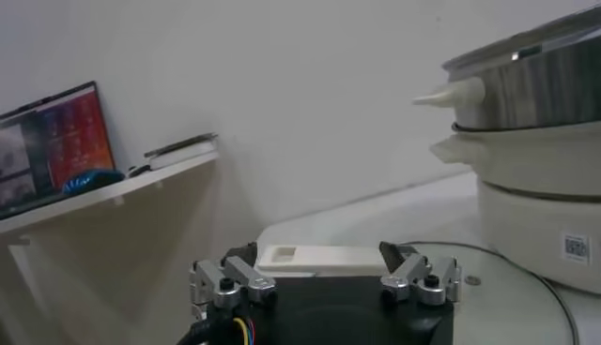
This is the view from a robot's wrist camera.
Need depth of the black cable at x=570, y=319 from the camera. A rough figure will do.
Roughly 235 millimeters.

